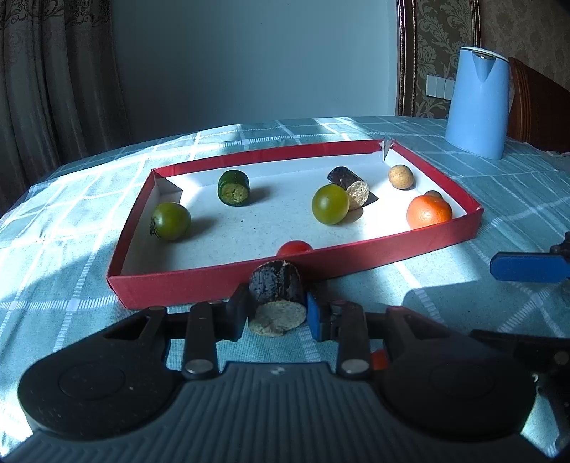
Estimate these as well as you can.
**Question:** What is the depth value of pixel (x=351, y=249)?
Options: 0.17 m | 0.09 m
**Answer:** 0.17 m

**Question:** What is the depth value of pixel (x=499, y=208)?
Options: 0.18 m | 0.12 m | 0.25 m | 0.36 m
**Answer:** 0.25 m

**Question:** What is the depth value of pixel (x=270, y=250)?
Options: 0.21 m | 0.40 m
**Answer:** 0.21 m

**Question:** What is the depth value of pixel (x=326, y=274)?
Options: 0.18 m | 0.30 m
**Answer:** 0.18 m

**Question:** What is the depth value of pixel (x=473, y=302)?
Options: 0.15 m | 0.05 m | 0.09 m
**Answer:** 0.15 m

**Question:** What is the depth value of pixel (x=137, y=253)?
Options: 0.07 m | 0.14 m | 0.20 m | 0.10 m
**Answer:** 0.20 m

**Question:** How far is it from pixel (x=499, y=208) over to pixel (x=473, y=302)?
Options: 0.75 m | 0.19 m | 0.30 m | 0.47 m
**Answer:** 0.19 m

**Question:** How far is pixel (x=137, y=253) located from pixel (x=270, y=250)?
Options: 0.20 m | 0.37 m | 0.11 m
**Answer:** 0.11 m

